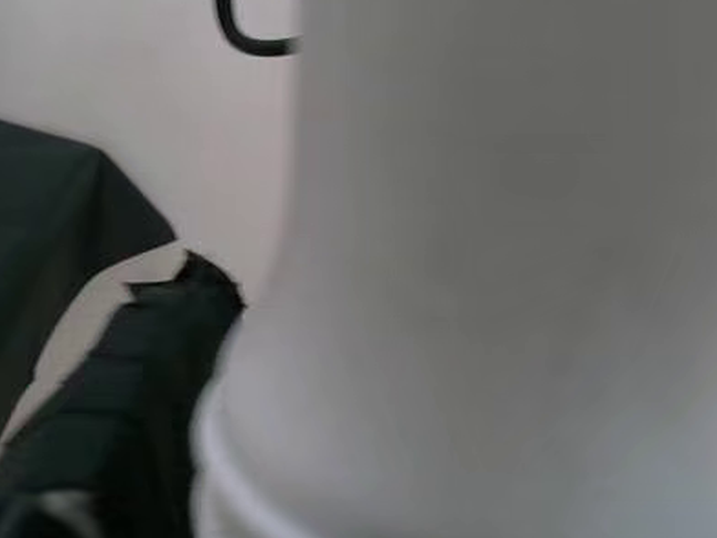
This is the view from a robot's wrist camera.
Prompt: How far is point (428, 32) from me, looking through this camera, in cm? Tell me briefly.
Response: In this image, the depth of point (428, 32) is roughly 6.5 centimeters.

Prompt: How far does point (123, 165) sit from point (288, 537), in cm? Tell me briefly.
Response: The direct distance between point (288, 537) and point (123, 165) works out to 62.3 centimeters.

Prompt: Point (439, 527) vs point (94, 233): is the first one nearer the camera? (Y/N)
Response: Y

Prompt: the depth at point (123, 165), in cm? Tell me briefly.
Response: In camera coordinates, point (123, 165) has a depth of 64.7 centimeters.

